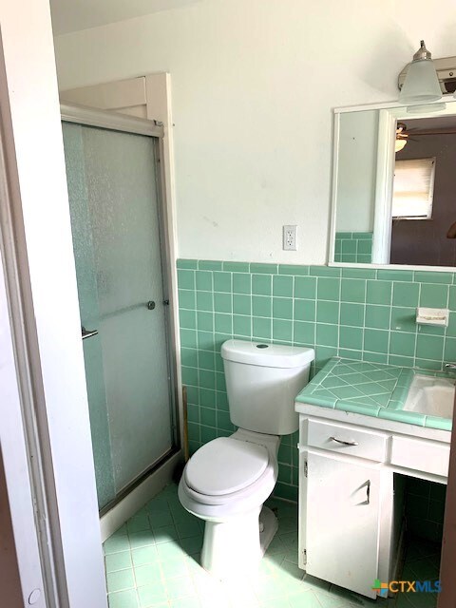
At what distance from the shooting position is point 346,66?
1751 millimetres

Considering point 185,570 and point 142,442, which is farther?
point 142,442

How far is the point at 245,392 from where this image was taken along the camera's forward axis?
2.00 m

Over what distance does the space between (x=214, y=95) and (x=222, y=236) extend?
0.62 meters

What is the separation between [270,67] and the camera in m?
1.88

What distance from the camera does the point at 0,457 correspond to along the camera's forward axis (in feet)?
1.90

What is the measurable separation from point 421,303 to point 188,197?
114 centimetres

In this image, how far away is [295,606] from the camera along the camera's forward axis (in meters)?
1.67

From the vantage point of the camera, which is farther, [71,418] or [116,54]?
[116,54]

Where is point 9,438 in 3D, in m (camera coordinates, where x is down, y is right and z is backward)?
(0.17, -0.28, -0.59)

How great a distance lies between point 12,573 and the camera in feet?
1.98

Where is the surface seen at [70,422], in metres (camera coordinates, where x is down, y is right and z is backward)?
(0.18, -0.24, -0.70)

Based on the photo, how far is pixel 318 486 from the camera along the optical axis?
64.5 inches

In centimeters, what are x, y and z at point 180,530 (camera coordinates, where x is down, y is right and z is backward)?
(102, -21, -206)

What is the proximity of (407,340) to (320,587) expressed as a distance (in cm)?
101

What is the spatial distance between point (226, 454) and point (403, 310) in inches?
36.3

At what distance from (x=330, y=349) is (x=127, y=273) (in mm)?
962

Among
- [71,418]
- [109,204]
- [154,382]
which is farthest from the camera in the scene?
[154,382]

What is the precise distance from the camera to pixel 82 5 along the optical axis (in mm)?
1928

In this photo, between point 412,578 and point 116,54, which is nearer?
point 412,578

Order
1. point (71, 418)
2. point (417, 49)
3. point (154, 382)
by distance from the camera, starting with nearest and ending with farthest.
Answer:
point (71, 418), point (417, 49), point (154, 382)

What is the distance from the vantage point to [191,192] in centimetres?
217

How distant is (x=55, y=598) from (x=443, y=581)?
21.8 inches
